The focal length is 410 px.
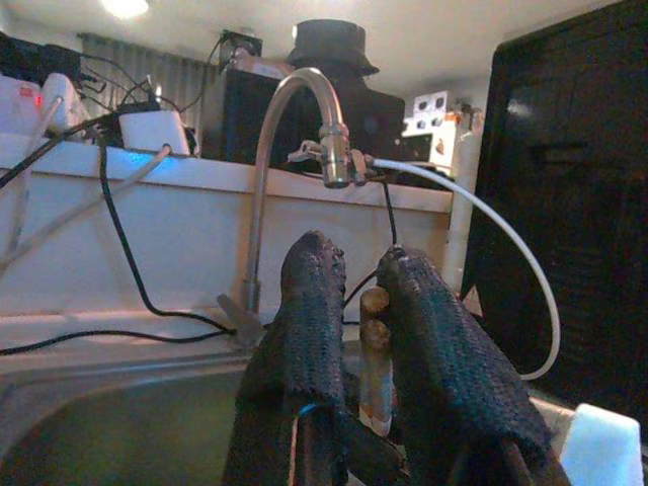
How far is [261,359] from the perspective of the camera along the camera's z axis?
0.217 ft

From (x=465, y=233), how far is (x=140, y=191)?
17.72 inches

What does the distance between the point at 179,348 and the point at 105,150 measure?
0.818 feet

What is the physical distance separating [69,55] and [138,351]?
1.172ft

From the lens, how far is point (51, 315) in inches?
18.55

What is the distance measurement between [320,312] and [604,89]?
0.52m

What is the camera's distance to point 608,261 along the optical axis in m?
0.45

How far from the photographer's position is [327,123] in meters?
0.36

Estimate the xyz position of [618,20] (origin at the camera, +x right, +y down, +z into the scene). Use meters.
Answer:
(0.311, -0.243, 0.438)

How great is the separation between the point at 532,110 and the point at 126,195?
1.685 feet

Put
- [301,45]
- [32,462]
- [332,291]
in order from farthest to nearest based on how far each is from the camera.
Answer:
[301,45] → [32,462] → [332,291]

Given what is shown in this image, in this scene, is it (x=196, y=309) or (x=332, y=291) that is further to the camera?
(x=196, y=309)

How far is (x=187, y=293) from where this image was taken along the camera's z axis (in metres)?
0.53

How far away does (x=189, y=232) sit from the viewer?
1.699ft

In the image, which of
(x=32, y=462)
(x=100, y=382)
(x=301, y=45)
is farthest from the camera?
(x=301, y=45)

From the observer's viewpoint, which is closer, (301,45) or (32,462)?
(32,462)

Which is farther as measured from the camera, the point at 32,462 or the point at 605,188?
the point at 605,188

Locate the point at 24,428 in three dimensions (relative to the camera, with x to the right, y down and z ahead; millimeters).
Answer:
(-253, 152, 343)

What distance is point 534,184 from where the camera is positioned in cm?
52.0

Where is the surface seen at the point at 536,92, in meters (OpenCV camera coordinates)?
(0.265, -0.196, 0.519)

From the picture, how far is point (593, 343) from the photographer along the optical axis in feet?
1.49

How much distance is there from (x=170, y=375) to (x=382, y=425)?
40.7 centimetres

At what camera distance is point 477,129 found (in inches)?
23.51
